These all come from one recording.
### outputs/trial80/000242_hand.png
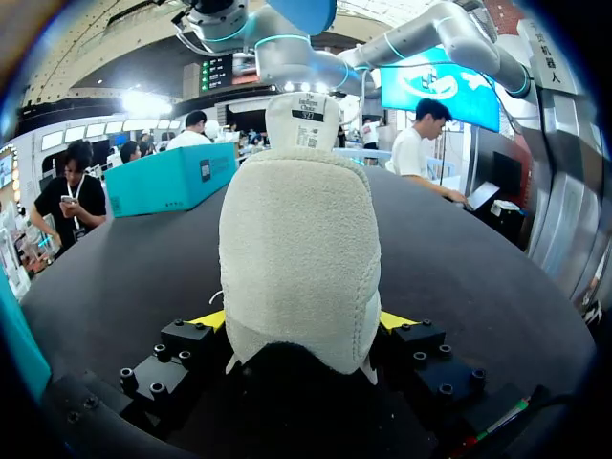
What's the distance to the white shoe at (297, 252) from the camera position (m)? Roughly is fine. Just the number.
0.06
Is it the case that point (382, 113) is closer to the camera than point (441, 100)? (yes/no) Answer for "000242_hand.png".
No
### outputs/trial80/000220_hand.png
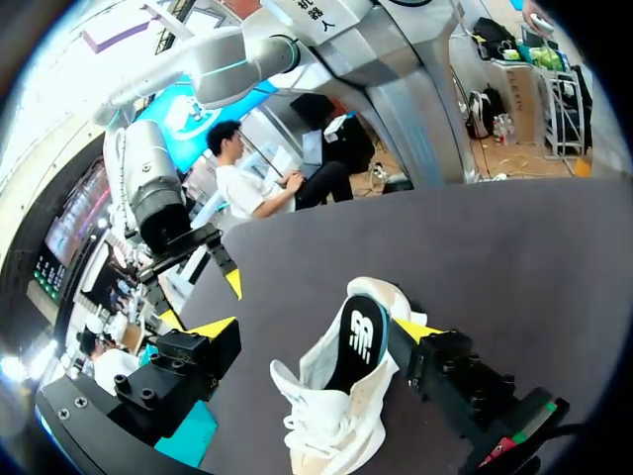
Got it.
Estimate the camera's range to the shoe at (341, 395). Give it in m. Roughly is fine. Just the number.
0.13
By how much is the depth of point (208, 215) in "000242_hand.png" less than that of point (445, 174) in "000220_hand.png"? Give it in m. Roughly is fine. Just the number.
0.25
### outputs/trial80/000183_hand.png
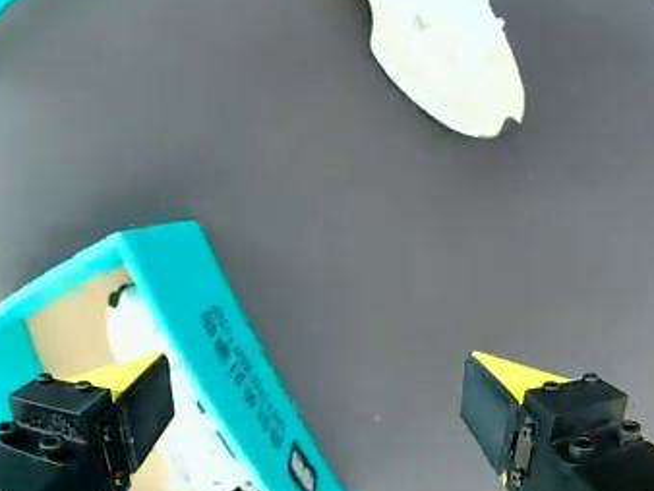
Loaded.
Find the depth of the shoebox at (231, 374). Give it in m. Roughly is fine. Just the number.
0.31
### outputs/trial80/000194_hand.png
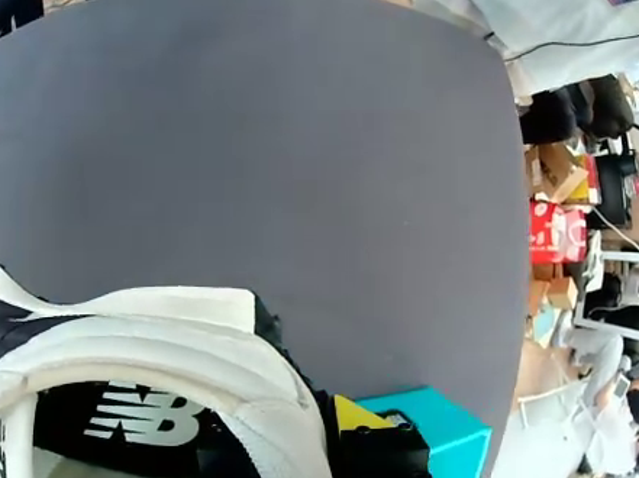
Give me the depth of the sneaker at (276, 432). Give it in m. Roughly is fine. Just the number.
0.06
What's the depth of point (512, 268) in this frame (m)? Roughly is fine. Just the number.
0.46
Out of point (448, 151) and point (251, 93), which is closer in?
point (251, 93)
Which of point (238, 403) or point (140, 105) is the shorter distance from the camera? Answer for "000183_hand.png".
point (238, 403)
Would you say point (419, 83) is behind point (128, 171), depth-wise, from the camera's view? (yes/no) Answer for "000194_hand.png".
Yes
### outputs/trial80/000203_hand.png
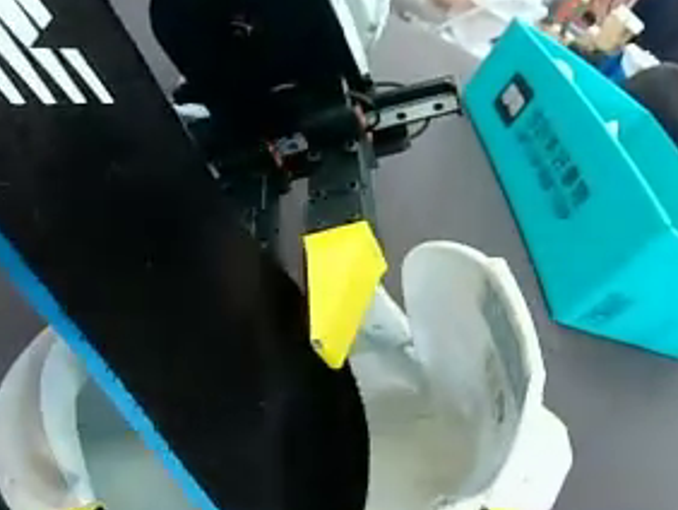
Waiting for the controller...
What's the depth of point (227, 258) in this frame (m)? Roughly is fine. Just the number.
0.12
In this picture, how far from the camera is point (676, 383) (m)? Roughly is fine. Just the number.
0.49
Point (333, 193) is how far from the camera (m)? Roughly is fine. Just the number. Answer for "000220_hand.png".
1.33
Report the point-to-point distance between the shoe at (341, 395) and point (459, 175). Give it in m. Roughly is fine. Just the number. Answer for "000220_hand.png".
0.81
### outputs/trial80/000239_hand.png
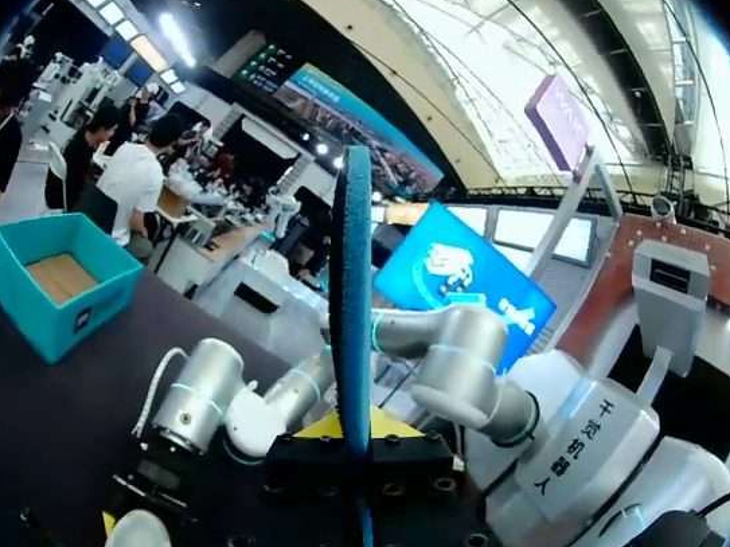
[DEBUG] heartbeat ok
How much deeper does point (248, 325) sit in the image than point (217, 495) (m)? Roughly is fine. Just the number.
2.55
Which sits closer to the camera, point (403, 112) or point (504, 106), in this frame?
point (504, 106)
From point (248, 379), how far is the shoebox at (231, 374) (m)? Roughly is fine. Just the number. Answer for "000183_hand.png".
0.03
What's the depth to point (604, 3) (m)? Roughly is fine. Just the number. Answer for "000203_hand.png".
4.86
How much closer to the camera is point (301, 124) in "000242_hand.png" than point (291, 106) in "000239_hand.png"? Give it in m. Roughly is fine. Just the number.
5.27
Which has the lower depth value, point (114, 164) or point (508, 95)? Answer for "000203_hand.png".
point (114, 164)
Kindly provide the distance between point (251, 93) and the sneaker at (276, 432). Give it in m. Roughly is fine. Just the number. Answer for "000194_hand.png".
0.38
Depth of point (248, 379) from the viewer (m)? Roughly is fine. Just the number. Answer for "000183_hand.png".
0.34
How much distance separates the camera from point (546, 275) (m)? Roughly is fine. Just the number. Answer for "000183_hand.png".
0.38
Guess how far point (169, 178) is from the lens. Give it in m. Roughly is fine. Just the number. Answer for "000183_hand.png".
0.38
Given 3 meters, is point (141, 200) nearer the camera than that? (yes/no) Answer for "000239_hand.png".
Yes
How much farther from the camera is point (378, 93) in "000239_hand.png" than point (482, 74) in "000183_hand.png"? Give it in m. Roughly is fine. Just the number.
4.87
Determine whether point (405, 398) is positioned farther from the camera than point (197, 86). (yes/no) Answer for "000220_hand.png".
No
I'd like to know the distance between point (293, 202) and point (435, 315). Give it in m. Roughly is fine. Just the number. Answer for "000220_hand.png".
1.15
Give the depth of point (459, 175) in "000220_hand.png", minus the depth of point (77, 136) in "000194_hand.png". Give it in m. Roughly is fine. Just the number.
0.33
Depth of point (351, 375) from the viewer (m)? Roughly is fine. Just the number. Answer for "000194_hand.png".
0.37
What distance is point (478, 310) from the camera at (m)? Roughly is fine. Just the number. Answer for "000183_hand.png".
0.39
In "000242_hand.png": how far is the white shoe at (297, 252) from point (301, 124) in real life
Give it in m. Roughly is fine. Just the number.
0.07
